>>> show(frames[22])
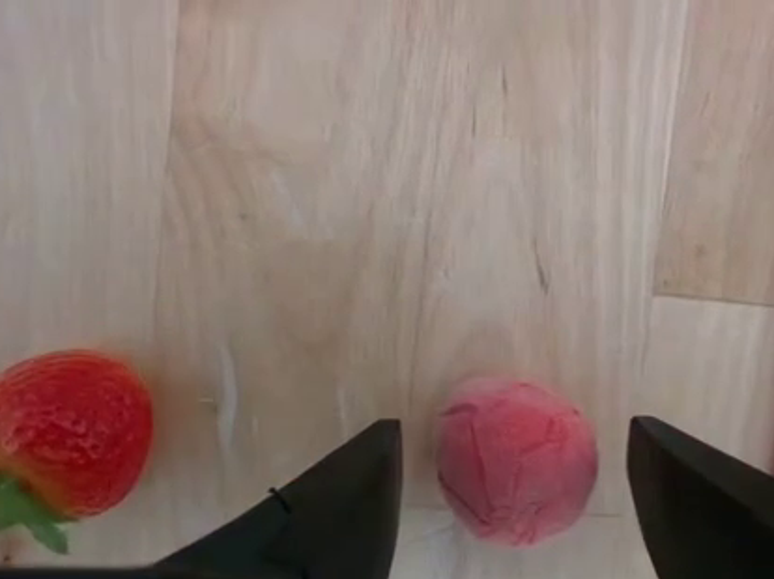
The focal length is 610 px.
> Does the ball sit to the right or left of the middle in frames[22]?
Right.
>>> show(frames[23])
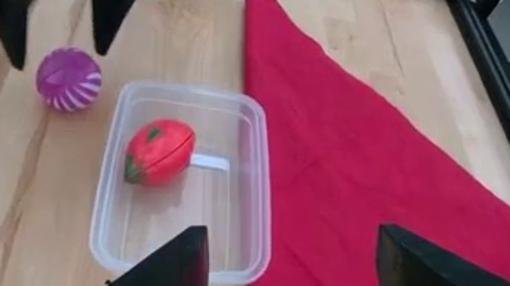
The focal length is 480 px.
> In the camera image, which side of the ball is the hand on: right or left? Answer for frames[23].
Right.
